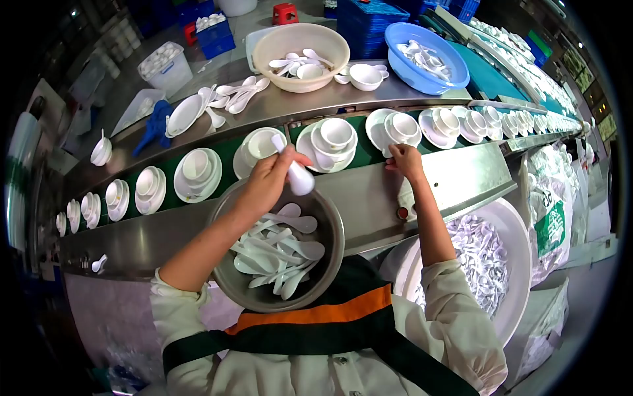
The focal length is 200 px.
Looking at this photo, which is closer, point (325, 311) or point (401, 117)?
point (325, 311)

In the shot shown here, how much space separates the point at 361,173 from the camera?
0.49 meters

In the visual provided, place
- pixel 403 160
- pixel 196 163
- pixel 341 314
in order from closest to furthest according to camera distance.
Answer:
pixel 341 314 → pixel 403 160 → pixel 196 163

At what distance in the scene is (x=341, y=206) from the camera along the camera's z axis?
0.44 m

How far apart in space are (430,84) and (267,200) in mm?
641

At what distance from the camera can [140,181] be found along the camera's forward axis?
43.5 cm

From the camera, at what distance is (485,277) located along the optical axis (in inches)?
26.51

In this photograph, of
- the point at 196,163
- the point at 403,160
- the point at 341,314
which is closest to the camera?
the point at 341,314

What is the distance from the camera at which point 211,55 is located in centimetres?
182.1

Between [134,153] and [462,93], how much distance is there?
1260 millimetres

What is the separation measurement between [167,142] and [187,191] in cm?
20.0

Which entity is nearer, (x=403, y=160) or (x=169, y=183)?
(x=403, y=160)

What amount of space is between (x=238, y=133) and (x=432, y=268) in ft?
1.96

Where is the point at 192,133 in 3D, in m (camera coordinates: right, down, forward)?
(-0.364, -0.161, 0.511)

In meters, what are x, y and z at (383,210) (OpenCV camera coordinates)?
(0.162, 0.054, 0.458)

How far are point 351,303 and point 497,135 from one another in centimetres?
85.7

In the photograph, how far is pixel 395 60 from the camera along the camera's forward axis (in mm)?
545

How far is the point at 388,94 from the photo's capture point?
0.58m

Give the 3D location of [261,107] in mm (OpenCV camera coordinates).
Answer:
(-161, -240, 567)

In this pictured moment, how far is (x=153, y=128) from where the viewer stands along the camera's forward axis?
495 millimetres

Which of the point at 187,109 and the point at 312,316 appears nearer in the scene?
the point at 312,316

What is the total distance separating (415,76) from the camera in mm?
526

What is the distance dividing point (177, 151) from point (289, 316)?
546 millimetres
